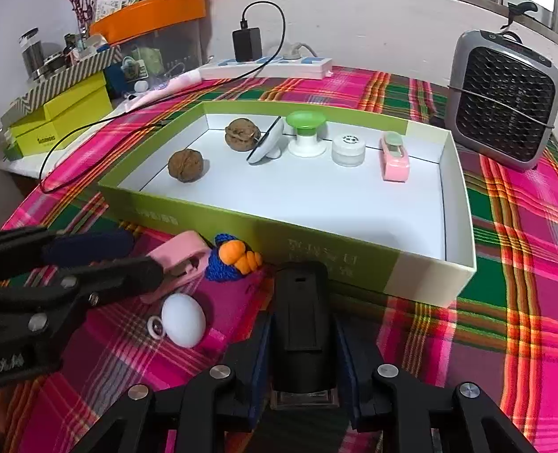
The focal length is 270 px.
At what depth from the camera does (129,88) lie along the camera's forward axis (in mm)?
537

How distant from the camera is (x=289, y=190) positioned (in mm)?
195

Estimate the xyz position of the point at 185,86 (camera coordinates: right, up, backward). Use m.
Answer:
(-0.171, 0.254, -0.425)

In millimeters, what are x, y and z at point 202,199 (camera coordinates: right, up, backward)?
(-57, 20, -196)

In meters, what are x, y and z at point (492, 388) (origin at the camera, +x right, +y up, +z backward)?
(0.103, -0.077, -0.084)

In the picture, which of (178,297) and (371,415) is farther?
(178,297)

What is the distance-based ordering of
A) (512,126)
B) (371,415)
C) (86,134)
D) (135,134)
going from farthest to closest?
(86,134) → (135,134) → (512,126) → (371,415)

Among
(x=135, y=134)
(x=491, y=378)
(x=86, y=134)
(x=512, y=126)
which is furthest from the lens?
(x=86, y=134)

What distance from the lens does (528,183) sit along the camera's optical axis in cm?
18.7

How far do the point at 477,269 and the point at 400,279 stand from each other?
0.067m

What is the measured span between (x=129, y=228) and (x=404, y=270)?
7.32 inches

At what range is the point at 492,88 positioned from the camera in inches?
6.68

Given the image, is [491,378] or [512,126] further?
[512,126]

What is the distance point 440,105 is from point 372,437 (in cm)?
40.8

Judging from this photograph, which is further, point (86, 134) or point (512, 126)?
point (86, 134)

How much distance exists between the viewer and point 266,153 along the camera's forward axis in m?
0.205

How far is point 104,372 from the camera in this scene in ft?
0.365

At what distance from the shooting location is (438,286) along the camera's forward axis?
0.108 metres

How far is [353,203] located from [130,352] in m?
0.165

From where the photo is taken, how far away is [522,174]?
0.197 metres

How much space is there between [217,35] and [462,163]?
64.8 centimetres

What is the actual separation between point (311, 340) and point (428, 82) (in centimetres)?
51.8

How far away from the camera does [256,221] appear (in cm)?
12.7
